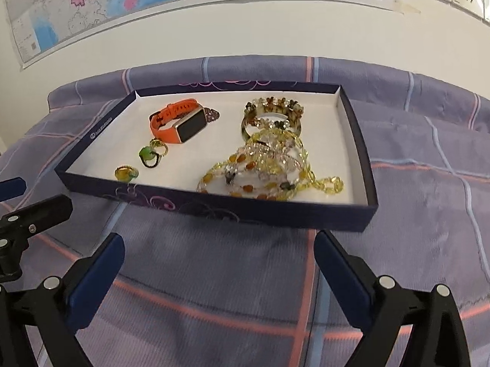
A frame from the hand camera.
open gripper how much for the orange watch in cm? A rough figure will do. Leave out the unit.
6
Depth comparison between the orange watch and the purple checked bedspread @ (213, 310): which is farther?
orange watch
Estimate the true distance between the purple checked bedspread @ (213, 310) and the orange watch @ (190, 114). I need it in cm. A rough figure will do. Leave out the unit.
19
